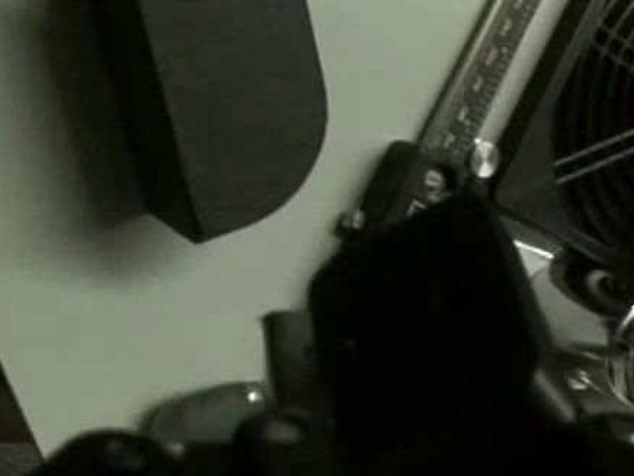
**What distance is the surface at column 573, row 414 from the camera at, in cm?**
14.0cm.

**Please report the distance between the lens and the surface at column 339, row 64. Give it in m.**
0.324m.

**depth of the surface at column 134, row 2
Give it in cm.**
25.4cm.

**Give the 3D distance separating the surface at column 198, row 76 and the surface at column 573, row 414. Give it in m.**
0.147m.

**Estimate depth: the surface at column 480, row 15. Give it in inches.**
13.4in.

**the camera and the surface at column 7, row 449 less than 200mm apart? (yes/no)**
No.

